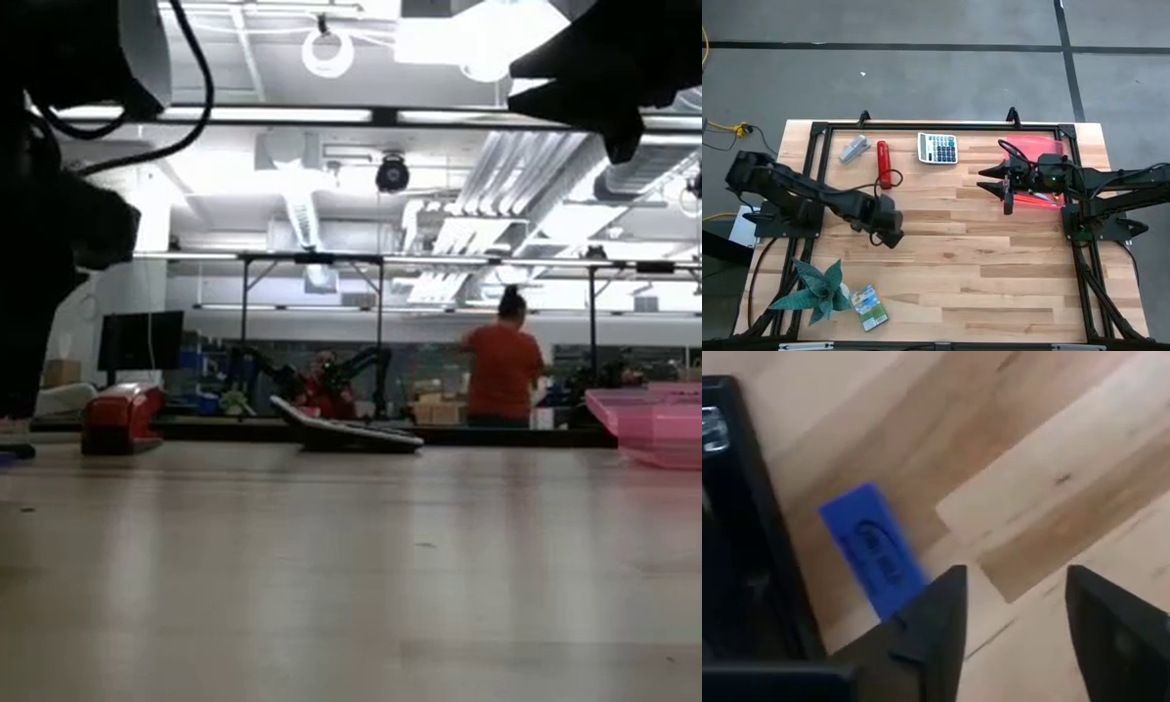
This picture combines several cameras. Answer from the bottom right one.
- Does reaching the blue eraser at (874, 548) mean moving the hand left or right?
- left
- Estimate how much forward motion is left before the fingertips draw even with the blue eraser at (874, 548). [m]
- ~0.026 metres
